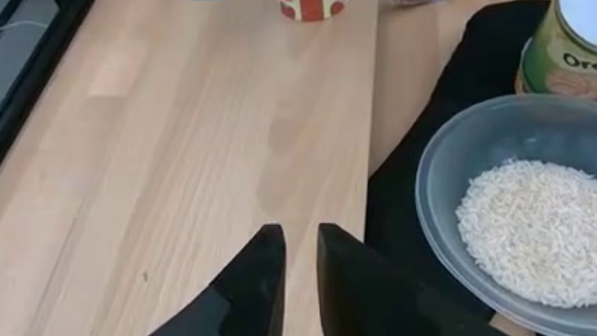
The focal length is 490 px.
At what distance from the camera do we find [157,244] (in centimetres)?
31.5

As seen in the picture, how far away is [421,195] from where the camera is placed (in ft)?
0.975

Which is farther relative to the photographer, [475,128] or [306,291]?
[475,128]

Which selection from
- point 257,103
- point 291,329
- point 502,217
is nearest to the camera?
point 291,329

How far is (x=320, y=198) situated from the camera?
32.2cm

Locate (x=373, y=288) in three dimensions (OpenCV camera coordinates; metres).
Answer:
(0.011, 0.018, 0.075)

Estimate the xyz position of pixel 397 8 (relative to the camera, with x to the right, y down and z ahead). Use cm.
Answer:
(9.5, -15.7, 48.7)

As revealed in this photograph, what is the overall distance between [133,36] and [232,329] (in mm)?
506

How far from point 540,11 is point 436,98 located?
0.383 ft

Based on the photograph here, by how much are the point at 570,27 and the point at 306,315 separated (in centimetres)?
21.2

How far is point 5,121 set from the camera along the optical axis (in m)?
0.436

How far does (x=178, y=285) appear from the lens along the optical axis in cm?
29.6

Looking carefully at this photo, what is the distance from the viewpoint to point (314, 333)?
0.898 ft

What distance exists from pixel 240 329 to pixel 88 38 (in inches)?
21.11

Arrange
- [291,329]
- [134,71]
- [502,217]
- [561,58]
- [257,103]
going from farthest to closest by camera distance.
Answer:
[134,71] → [257,103] → [502,217] → [561,58] → [291,329]

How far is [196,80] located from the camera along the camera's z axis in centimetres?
39.7

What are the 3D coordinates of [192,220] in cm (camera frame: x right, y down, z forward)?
(-7.2, 3.5, 32.2)

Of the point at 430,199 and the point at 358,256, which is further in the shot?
the point at 430,199

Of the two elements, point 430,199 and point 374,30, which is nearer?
point 430,199

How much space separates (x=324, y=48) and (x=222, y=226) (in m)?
0.174

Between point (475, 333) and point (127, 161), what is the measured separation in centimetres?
33.1

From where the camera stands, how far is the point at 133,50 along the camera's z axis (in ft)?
1.633

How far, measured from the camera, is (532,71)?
13.54 inches
